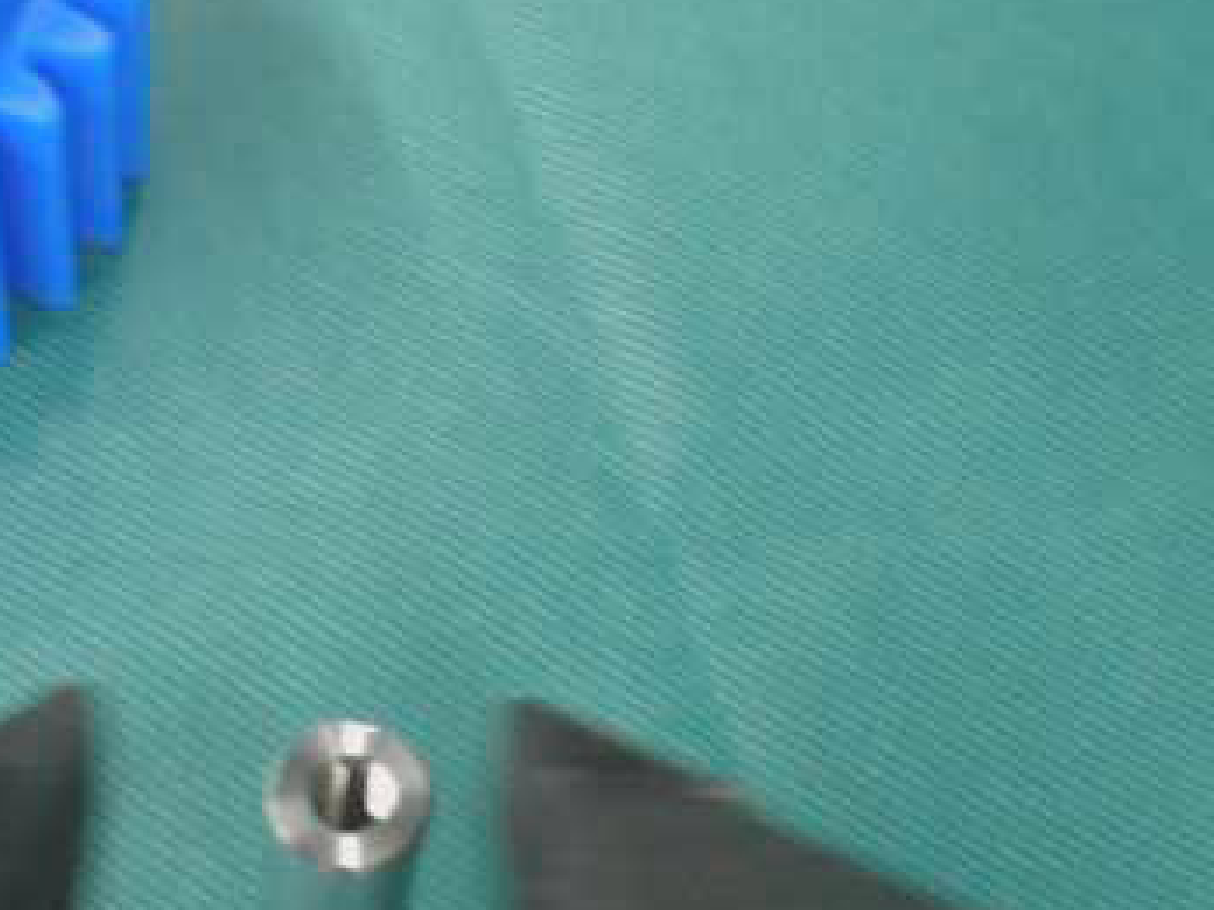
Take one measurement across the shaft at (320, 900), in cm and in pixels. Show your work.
Actual size ≈ 1.1 cm
Edges: (264, 899), (408, 903)
Apparent size = √((408 − 264)² + (903 − 899)²) = 144 px
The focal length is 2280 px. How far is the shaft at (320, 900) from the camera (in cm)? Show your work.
Distance from the camera = focal length × actual size / apparent size = 2280 × 1.1 / 144 = 17.4 cm
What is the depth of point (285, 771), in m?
0.162
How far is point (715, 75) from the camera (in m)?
0.257
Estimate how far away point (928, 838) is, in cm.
21.3
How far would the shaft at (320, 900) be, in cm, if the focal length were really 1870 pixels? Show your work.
Distance from the camera = focal length × actual size / apparent size = 1870 × 1.1 / 144 = 14.3 cm
